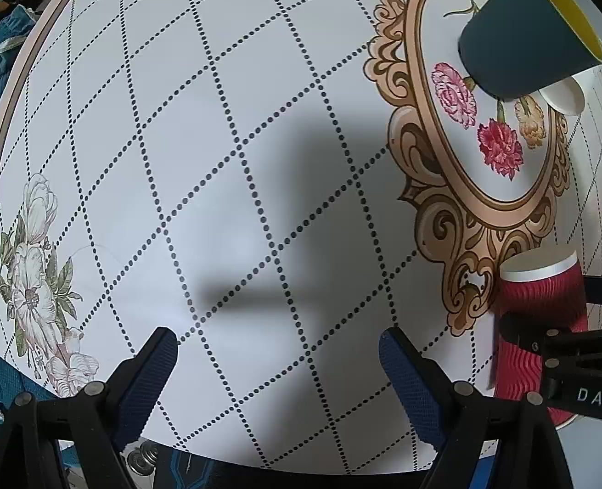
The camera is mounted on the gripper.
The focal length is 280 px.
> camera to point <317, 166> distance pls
around 6.9in
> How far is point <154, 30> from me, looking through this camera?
around 6.1in
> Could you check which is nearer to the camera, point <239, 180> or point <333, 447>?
point <239, 180>
